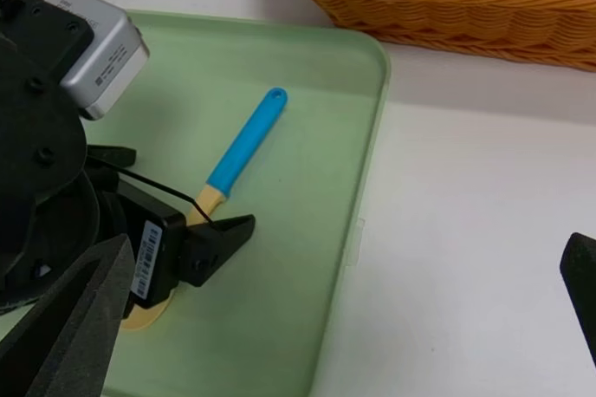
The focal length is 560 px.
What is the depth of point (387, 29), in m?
0.361
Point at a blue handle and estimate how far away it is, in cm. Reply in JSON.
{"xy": [252, 135], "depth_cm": 34.9}
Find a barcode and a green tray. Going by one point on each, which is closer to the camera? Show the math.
Barcode: at (152, 232), depth ≈ 26.7 cm
Green tray: at (217, 367), depth ≈ 32.1 cm
Comparison: 26.7 < 32.1
Closer to the camera: barcode
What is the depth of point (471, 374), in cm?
30.0
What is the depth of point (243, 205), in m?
0.353
